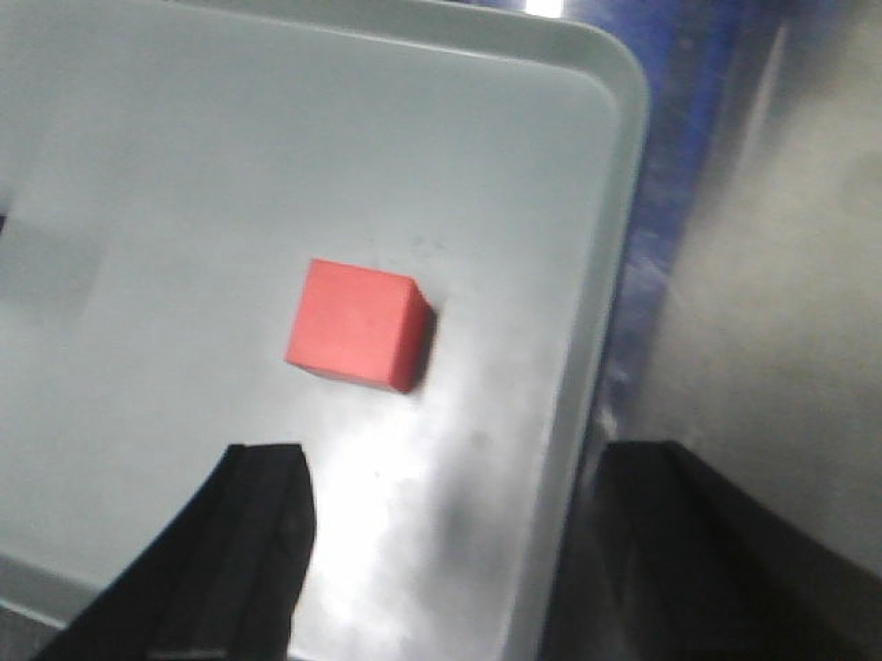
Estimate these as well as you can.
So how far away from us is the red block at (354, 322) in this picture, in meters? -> About 0.214 m.
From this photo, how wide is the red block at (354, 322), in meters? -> About 0.036 m.
